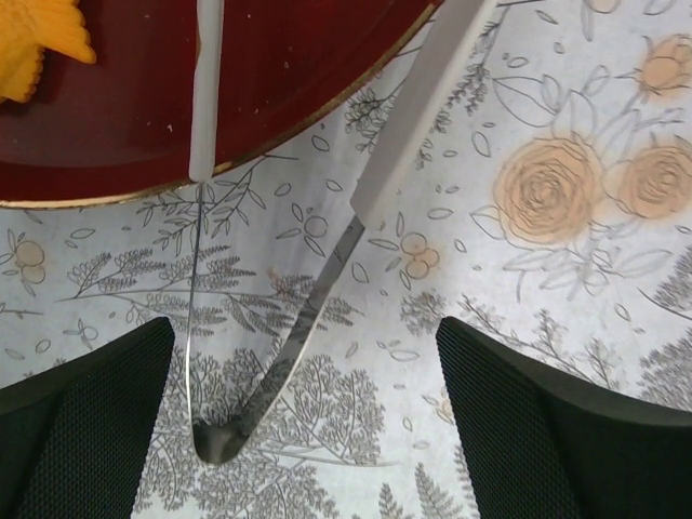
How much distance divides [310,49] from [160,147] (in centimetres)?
5.9

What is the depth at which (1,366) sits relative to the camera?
0.174 m

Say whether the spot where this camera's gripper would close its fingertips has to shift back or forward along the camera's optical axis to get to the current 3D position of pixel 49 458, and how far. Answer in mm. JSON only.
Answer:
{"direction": "back", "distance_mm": 75}

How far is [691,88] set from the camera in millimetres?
168

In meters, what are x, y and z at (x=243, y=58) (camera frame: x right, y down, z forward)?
(-0.033, -0.065, 0.149)

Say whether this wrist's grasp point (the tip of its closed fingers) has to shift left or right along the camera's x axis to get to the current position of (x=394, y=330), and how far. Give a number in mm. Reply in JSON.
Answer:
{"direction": "right", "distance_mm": 31}

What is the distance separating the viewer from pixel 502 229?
0.176 metres

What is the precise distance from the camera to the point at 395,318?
18.2cm

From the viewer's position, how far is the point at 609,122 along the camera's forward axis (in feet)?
0.554

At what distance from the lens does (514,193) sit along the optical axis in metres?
0.173

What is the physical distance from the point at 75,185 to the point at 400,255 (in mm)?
113

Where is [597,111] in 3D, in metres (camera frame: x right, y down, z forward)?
(0.087, -0.051, 0.168)

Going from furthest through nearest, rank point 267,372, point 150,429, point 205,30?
1. point 267,372
2. point 205,30
3. point 150,429

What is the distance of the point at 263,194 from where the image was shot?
165 millimetres

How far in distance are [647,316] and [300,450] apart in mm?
150

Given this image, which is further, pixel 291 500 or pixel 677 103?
pixel 291 500

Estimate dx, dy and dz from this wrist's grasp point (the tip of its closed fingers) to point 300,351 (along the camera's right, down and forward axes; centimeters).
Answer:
(-0.6, 1.6, 3.4)

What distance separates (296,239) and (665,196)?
0.136 metres

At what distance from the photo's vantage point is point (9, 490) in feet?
0.209

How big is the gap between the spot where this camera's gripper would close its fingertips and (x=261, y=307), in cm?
3.4

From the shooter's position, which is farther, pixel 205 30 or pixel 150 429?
pixel 205 30

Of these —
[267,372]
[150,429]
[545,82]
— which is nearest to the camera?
[150,429]

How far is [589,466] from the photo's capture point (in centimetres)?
6.9

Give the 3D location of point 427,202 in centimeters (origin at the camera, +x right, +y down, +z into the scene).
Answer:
(2.9, -2.0, 17.1)

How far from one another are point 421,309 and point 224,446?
10.0cm

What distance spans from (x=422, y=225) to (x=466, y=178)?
23 millimetres
